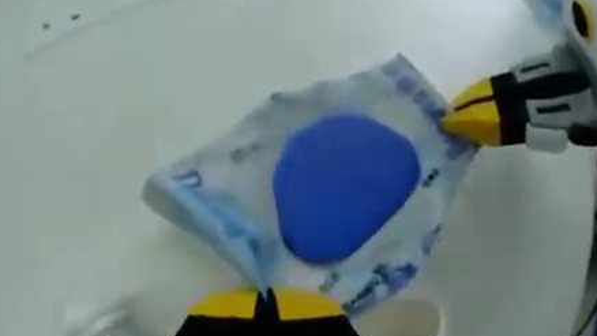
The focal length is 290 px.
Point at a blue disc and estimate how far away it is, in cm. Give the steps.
Pixel: (348, 171)
Edge pixels: (290, 136), (380, 226)
Span in pixels = √((380 - 290)² + (226 - 136)²) = 127 px
Actual span ≈ 7.4 cm
Depth = focal length · actual span / span in pixels = 290 · 7.4 / 127 = 16.9 cm
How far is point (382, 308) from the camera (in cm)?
13.6
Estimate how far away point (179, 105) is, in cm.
17.8
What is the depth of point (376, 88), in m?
0.203
